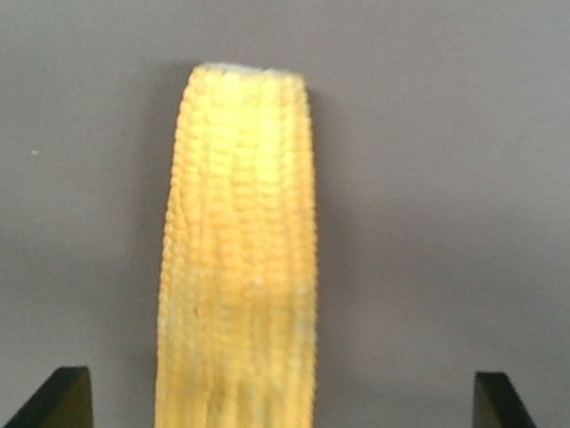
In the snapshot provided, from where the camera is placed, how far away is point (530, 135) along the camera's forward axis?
0.728ft

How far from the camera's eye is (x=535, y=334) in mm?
240

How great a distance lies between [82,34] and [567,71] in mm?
165

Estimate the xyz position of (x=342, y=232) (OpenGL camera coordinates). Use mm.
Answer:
(21, -6, -230)

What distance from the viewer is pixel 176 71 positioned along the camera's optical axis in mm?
215

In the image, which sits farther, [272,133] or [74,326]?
[74,326]

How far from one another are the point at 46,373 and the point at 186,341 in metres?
0.073

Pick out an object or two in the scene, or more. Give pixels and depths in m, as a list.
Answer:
- cob (237, 316): 0.192 m

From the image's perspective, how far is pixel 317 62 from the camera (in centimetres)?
21.5

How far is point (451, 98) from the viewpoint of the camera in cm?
21.8

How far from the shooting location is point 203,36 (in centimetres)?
21.3

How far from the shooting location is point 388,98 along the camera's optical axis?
218mm

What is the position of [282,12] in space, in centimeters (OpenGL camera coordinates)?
(-0.1, 6.7, -21.1)

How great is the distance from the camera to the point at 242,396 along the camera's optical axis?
0.649ft

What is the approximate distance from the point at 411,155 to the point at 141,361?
120mm

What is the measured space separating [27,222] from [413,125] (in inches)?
5.34

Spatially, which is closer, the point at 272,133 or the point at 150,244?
the point at 272,133
